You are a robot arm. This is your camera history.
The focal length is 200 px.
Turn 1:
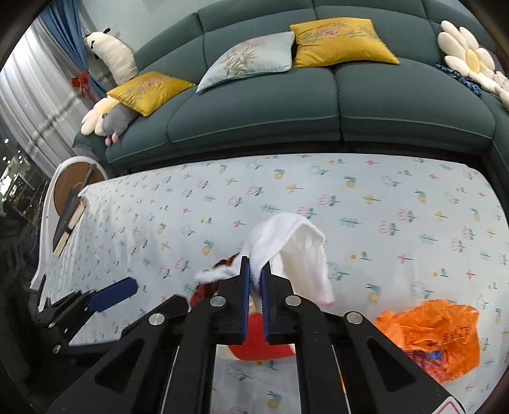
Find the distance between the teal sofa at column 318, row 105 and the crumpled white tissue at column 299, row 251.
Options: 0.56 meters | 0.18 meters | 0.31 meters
0.56 meters
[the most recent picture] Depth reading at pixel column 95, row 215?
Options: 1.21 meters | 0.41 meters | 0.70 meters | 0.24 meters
0.41 meters
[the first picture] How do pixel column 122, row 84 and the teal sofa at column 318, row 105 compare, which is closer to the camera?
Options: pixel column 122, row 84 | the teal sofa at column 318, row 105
the teal sofa at column 318, row 105
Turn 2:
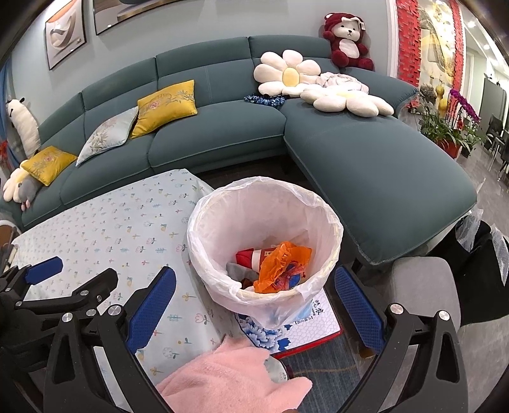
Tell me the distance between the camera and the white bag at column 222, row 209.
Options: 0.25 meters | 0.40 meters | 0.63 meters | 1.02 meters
0.40 meters
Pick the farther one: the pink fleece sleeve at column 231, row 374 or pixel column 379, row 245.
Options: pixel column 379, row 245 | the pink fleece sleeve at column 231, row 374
pixel column 379, row 245
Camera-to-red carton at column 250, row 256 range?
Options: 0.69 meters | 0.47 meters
0.47 meters
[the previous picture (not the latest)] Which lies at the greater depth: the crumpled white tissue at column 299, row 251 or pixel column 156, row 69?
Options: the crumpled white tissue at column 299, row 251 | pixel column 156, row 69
pixel column 156, row 69
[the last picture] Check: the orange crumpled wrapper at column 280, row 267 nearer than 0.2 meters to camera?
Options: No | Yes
No
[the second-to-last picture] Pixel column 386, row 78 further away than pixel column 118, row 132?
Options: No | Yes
No
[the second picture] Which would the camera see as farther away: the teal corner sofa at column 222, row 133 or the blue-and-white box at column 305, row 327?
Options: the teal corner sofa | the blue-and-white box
the teal corner sofa
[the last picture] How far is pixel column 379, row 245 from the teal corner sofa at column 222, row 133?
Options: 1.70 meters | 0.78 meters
0.78 meters
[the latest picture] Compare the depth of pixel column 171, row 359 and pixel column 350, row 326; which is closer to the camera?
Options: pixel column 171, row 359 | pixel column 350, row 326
pixel column 171, row 359
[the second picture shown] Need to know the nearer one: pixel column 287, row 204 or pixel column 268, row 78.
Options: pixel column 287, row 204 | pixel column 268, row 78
pixel column 287, row 204
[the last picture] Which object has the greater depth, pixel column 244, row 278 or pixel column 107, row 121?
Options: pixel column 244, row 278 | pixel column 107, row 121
pixel column 107, row 121
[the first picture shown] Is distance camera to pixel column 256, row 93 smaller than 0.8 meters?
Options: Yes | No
Yes
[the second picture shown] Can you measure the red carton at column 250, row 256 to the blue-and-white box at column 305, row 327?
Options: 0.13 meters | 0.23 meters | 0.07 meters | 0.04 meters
0.23 meters
